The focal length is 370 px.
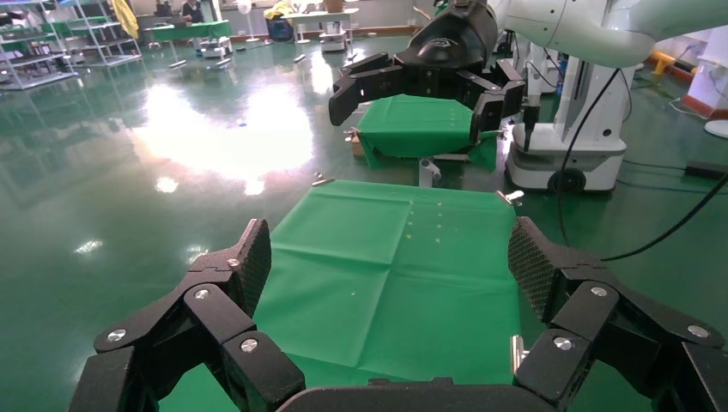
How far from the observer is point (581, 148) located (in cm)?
175.6

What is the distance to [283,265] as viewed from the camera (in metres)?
0.800

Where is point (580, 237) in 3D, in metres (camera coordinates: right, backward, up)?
(0.939, -1.615, -0.116)

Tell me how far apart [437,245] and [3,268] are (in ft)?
6.808

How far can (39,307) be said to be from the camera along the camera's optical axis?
1548 mm

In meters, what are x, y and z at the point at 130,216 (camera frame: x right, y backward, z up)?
(-1.311, -2.078, -0.034)

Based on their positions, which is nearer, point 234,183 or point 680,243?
point 680,243

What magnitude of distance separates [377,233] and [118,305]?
1.298 m

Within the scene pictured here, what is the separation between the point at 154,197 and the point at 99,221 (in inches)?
12.04

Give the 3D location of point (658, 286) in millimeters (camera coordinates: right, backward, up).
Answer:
(1104, -1390, -285)

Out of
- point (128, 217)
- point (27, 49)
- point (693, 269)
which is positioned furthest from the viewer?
point (27, 49)

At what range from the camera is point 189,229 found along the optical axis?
1.974 metres

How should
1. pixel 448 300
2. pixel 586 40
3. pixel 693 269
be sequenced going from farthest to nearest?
pixel 693 269, pixel 448 300, pixel 586 40

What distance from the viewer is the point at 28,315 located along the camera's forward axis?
1.515m

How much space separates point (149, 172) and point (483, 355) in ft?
8.287

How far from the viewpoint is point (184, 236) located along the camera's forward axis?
1.929 m

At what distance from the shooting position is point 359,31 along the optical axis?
18.889ft

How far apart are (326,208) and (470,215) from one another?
36.6cm

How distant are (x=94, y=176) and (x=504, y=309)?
2742 millimetres

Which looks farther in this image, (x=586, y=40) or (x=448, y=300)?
(x=448, y=300)

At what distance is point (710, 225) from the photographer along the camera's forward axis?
66.92 inches

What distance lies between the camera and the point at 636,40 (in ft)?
1.519
